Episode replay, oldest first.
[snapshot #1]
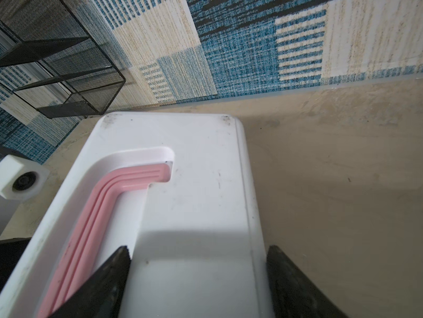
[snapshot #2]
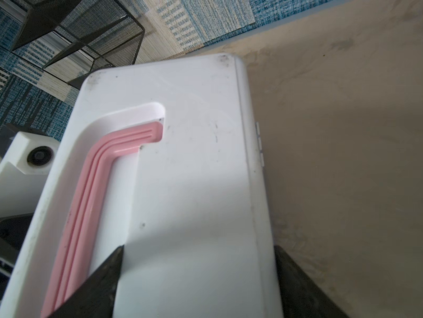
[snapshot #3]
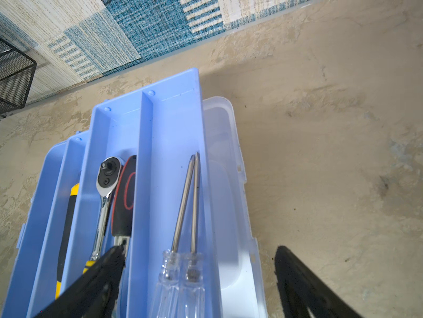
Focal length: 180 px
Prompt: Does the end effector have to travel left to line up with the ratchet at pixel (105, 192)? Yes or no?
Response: Yes.

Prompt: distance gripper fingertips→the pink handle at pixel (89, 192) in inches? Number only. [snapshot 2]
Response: 3.0

